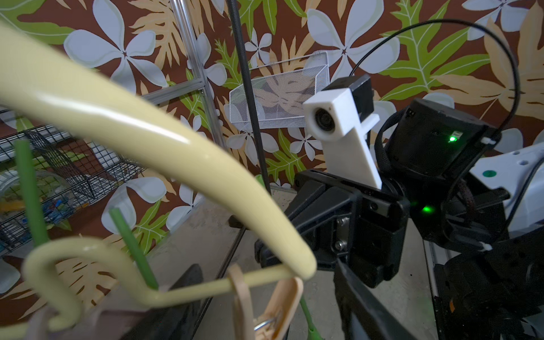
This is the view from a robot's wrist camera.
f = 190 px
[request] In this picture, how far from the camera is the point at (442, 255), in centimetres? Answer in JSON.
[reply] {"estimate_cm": 45.0}
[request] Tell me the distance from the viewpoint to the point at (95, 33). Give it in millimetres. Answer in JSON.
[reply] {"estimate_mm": 440}
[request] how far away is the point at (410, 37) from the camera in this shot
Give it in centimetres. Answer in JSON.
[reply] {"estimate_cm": 40.5}
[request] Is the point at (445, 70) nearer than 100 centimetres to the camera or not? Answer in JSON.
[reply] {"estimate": true}
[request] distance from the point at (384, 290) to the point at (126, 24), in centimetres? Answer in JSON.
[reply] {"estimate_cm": 86.2}
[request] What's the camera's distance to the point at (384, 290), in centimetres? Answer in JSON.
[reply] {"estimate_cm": 41.2}
